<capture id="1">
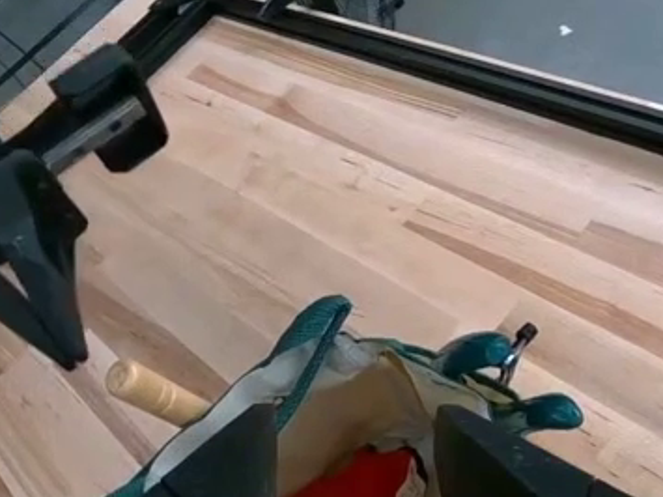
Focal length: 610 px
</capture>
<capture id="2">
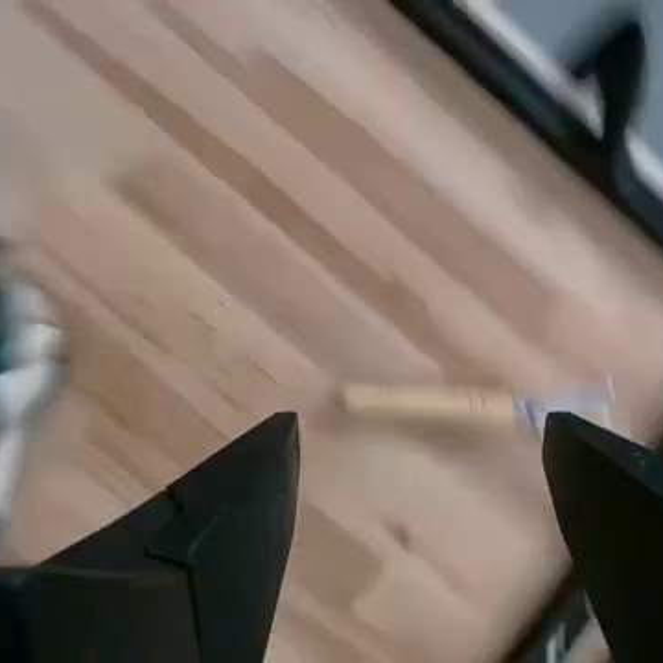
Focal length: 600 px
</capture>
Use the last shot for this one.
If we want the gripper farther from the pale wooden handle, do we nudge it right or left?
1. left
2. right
1.
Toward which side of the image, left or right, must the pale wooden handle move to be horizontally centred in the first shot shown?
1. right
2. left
1.
